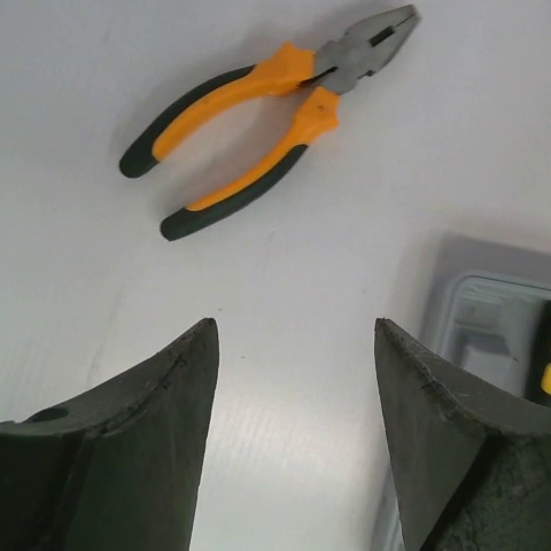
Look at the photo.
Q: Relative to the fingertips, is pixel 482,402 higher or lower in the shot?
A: lower
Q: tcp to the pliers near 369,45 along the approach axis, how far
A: 14.3 cm
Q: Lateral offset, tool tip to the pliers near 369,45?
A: 3.6 cm right
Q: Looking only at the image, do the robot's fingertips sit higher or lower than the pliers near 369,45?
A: lower
